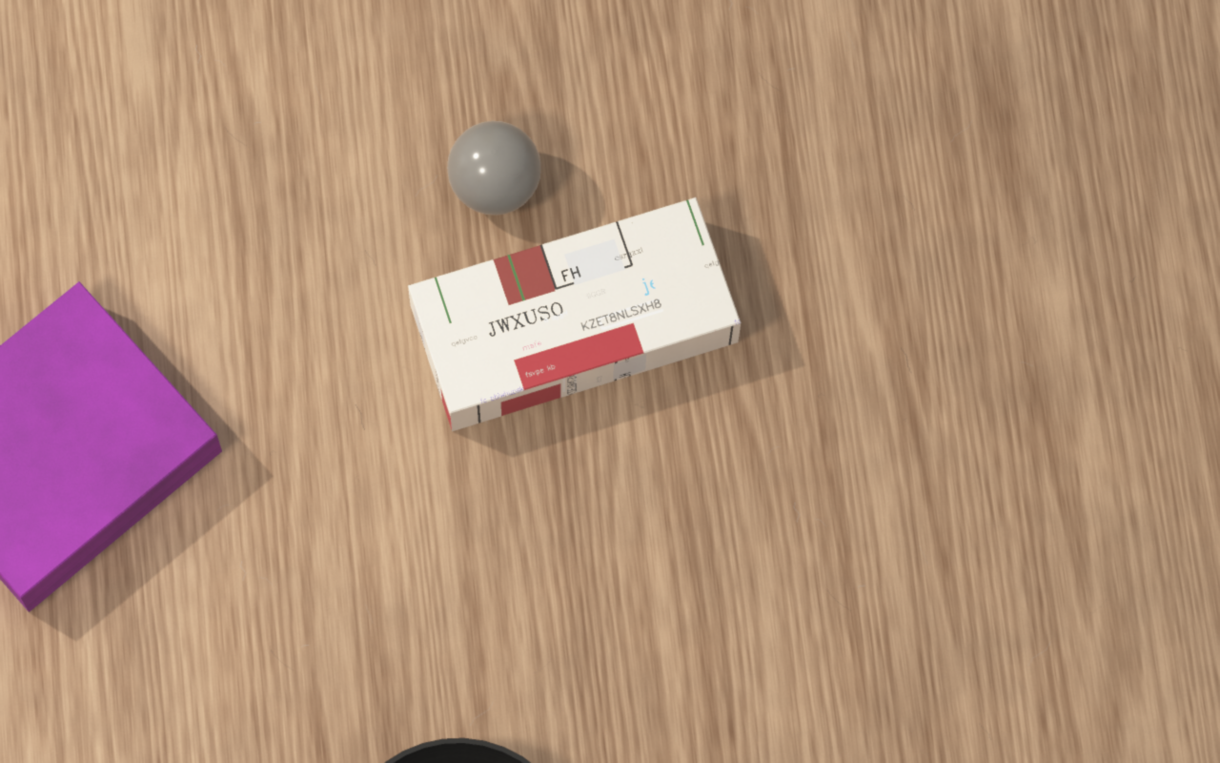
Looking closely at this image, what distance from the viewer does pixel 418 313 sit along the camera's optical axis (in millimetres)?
2248

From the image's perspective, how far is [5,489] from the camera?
7.267ft

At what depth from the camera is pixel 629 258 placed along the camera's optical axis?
225.9cm

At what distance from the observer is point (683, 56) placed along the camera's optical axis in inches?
92.13

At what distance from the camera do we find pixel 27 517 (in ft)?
7.251

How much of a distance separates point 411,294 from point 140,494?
0.654ft

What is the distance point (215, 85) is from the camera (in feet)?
7.647

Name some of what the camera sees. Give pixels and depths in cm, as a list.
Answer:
- box (574, 314): 224.9 cm

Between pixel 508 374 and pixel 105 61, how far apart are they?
331mm

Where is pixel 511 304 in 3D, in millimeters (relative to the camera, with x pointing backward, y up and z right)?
(-2250, 46, -59)

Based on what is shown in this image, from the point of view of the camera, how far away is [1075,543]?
225.2cm

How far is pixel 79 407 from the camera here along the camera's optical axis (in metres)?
2.230

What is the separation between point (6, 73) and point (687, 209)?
0.432 m

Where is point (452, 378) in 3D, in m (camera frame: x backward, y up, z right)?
(-2.236, 0.002, -0.093)

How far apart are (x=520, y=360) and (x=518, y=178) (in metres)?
0.111
